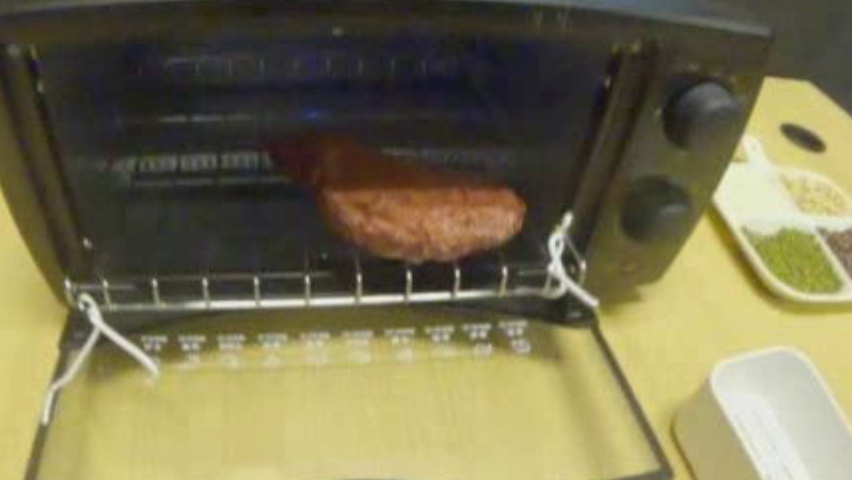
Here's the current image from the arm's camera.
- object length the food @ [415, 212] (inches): 4.6
